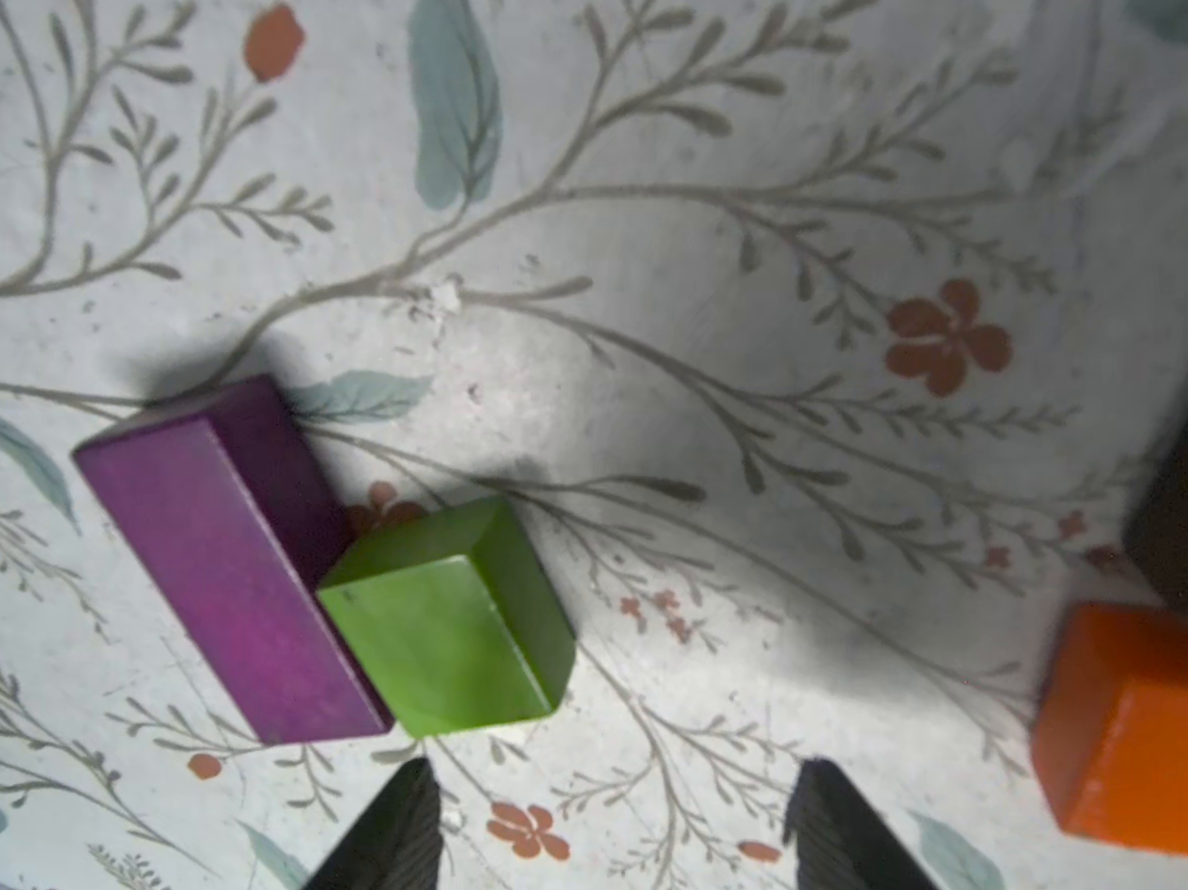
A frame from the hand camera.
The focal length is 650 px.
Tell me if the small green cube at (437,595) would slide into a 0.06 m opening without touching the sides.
yes
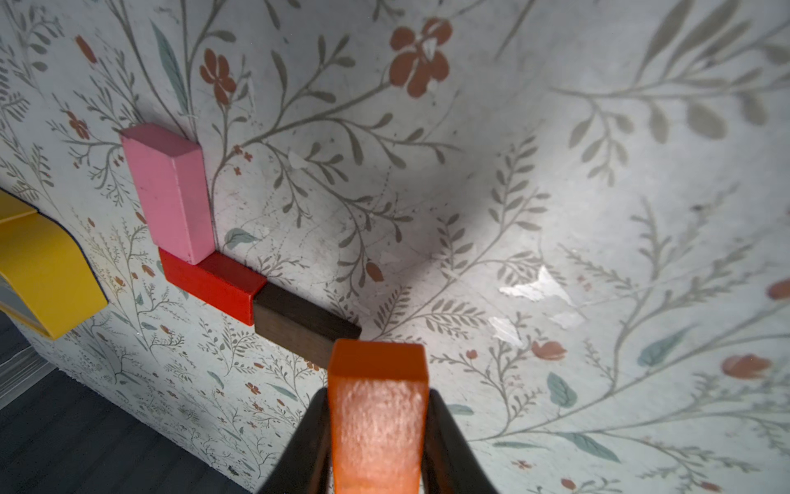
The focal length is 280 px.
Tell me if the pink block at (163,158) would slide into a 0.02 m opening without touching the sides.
no
